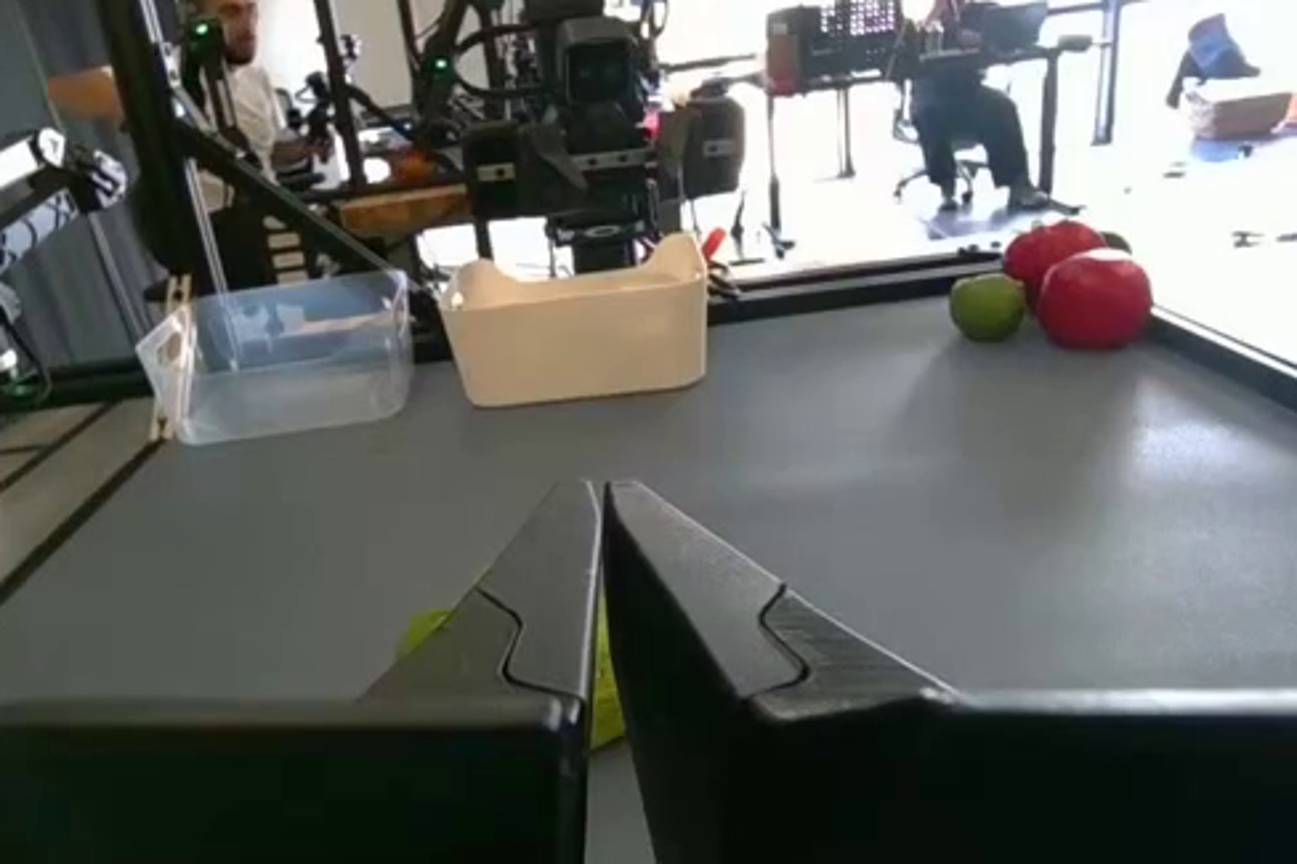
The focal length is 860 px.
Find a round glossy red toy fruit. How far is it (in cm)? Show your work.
Pixel: (1096, 296)
Edges: (1095, 251), (1095, 346)
Apparent span = 346 - 251 = 95 px
Real span ≈ 6.3 cm
Distance from the camera = focal length * real span / apparent span = 860 * 6.3 / 95 = 57.0 cm
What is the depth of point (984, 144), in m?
3.103
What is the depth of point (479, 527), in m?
0.491
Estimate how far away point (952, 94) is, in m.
3.061
